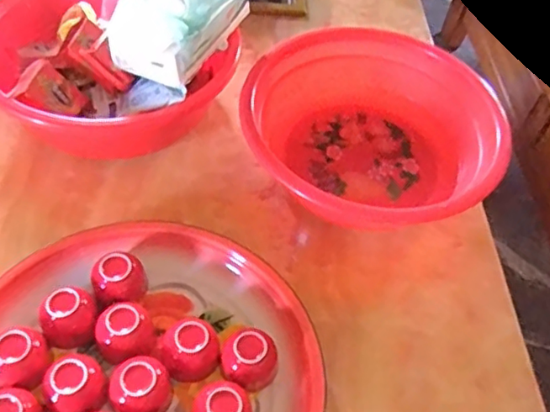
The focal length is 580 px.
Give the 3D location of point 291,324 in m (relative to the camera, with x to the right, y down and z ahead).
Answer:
(0.016, 0.117, 0.574)

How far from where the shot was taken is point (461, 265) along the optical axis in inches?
26.28

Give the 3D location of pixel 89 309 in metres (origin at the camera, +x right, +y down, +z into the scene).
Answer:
(-0.179, 0.100, 0.564)

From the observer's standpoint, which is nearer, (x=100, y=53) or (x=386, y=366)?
(x=386, y=366)

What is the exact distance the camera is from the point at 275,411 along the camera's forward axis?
0.539 metres

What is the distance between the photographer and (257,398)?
0.549 metres

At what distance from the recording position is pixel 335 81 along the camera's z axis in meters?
0.768

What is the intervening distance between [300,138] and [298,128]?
13 millimetres

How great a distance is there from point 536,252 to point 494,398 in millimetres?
896

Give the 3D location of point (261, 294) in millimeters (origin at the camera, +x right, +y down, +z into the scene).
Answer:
(-14, 91, 598)

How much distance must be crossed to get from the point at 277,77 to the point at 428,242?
272mm

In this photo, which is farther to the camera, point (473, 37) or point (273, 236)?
point (473, 37)

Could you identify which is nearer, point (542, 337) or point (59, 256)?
point (59, 256)

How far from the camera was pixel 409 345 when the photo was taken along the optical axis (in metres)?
0.598

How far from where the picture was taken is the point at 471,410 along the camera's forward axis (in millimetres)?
562

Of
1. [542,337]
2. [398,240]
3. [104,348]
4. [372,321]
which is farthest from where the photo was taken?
[542,337]

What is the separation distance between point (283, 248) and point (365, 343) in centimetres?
13.9

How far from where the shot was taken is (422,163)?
0.770 m

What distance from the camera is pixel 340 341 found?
593mm

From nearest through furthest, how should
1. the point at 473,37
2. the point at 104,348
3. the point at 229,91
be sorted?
the point at 104,348 → the point at 229,91 → the point at 473,37

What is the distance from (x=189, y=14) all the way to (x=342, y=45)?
0.717ft

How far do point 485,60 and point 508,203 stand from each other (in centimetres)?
55.4

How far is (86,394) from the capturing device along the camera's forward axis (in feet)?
1.673
